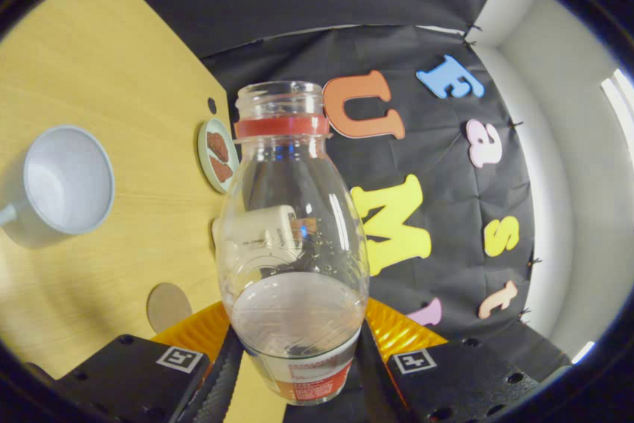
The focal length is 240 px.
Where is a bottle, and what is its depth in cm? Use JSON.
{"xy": [287, 226], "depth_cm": 8.5}
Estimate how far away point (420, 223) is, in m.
0.849
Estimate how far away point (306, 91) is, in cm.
8.3
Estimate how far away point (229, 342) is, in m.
0.092
